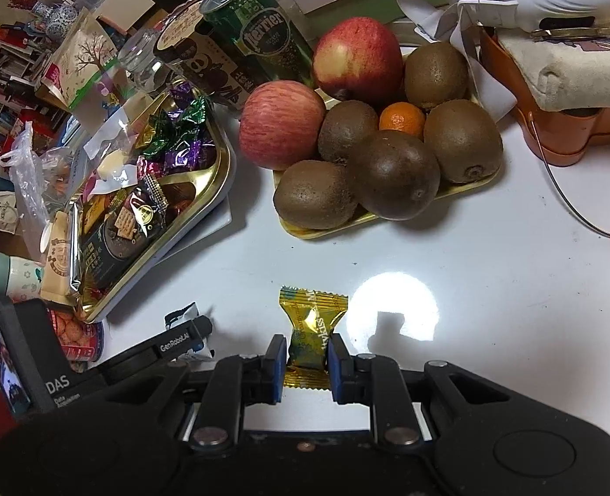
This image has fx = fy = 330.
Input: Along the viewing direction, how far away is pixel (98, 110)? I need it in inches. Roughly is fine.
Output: 16in
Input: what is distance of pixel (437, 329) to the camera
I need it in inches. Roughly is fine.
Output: 8in
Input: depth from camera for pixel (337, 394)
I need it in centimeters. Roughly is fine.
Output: 9cm
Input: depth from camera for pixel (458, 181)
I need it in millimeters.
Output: 204mm
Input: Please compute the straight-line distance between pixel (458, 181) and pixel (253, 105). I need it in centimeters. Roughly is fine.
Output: 16cm
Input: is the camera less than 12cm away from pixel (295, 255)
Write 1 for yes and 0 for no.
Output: 0
